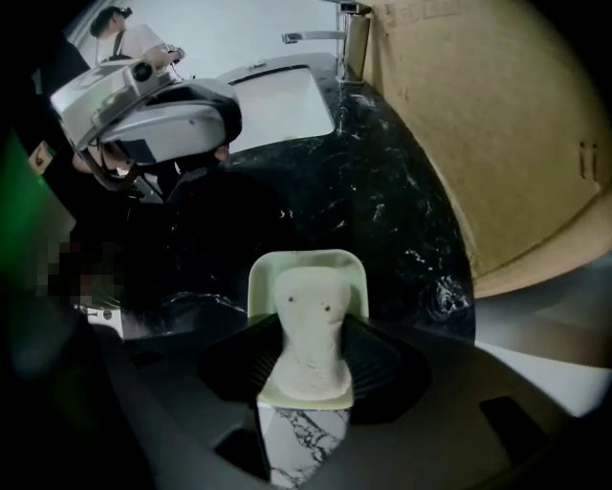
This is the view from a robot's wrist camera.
Say which is more distant from the camera: the spot at pixel column 302, row 169 or the spot at pixel column 394, row 233. Answer in a sentence.
The farther one is the spot at pixel column 302, row 169.
Say which is more distant from the camera: the black marble counter at column 382, row 201 or the spot at pixel column 360, row 122. Answer in a sentence.
The farther one is the spot at pixel column 360, row 122.
distance camera the spot at pixel column 440, row 260
Answer in a sentence.
The camera is 11 cm from the spot at pixel column 440, row 260.
depth from camera for the spot at pixel column 356, row 215
Answer in a sentence.
I'd estimate 12 cm.
How far is the spot at pixel column 271, row 265 from where the picture was taken? Tell me briefly.
Somewhere near 11 cm.
